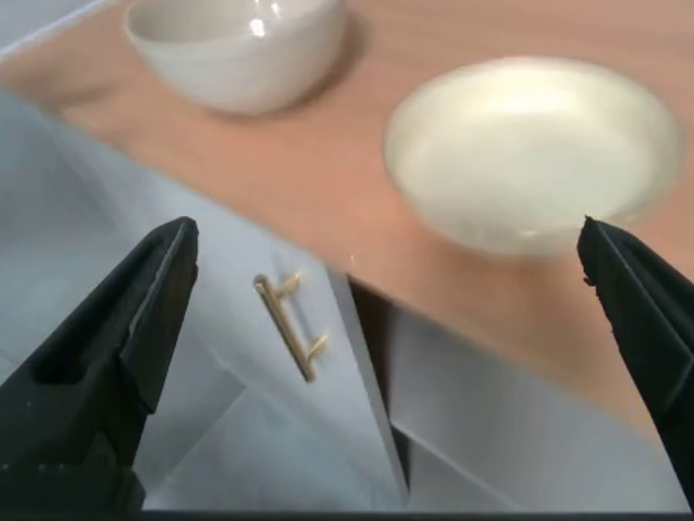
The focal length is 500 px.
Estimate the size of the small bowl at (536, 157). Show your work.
True size ~ 14.9 cm
Endpoints: (385, 157), (684, 157)
Size in pixels = 684 - 385 = 299 px
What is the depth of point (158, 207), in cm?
44.5
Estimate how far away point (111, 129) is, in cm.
36.7
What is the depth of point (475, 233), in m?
0.24
